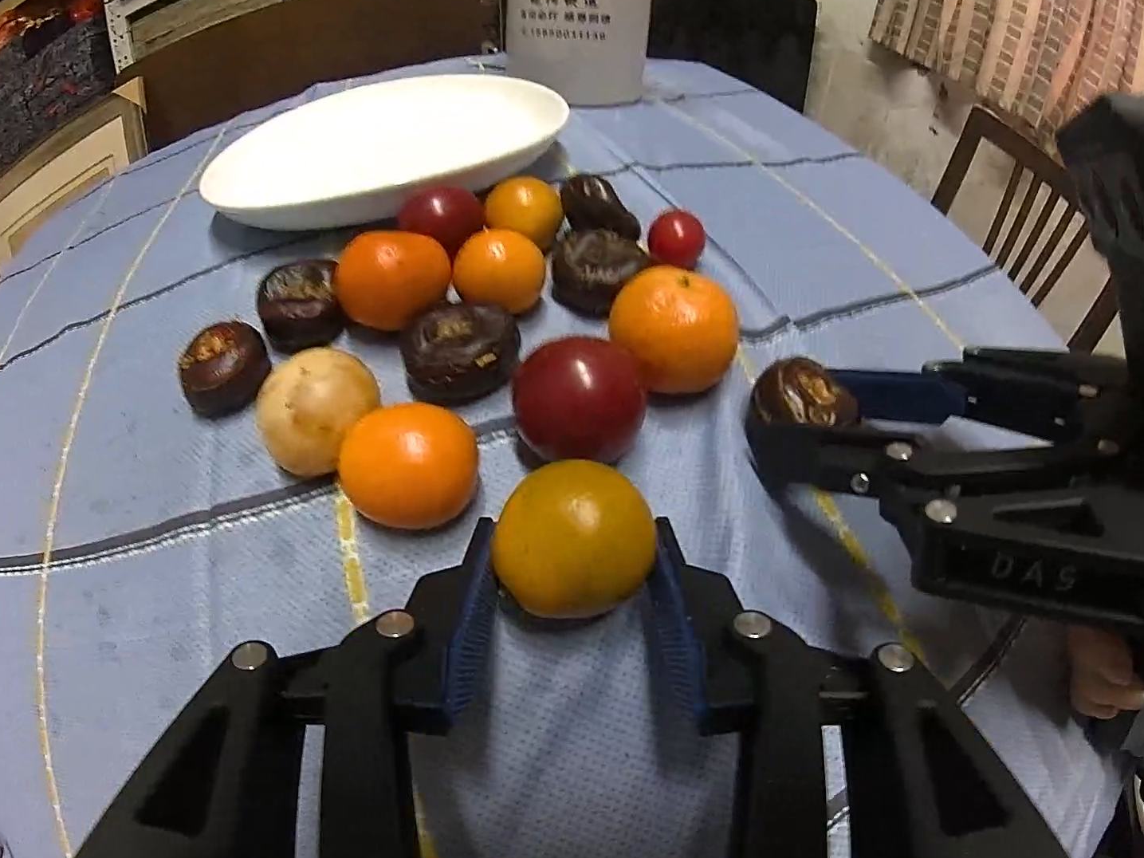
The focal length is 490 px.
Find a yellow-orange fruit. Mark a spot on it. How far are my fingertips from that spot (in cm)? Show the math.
Where the fingertips would meet: at (570, 540), depth ~ 13.1 cm
Yellow-orange fruit: at (573, 537), depth ~ 9.8 cm
Ahead = object depth - fingertip depth = 9.8 - 13.1 = -3.3 cm
Right of the fingertips ~ 0.1 cm
Down from the fingertips ~ -0.9 cm
Total distance = sqrt(ahead**2 + right**2 + down**2) = sqrt((-3.3)**2 + 0.1**2 + (-0.9)**2) = 3.4 cm
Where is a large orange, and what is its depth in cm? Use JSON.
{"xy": [675, 330], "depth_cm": 15.3}
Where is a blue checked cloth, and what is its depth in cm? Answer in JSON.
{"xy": [181, 565], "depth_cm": 12.1}
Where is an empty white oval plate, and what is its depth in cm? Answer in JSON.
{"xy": [388, 147], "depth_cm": 30.9}
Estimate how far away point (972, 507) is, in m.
0.072
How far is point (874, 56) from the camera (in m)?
0.968
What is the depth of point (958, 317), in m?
0.229
